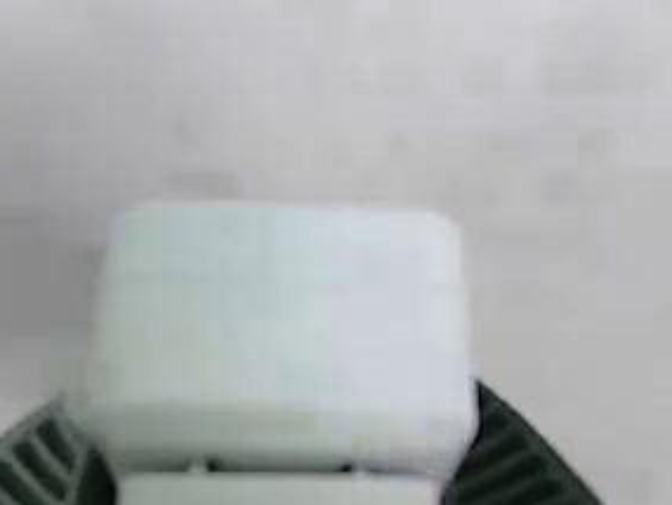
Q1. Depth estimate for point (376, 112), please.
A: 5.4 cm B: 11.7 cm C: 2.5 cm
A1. B

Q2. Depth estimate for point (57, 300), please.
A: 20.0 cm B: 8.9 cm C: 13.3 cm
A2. C

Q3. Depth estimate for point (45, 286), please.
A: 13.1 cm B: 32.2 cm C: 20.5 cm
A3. A

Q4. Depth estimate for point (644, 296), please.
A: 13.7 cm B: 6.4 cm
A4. A

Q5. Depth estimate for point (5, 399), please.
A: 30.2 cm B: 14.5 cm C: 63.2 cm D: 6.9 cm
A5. B

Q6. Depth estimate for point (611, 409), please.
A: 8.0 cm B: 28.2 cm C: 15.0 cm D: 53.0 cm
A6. C

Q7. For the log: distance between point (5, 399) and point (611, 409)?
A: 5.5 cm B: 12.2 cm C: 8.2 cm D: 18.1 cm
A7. C

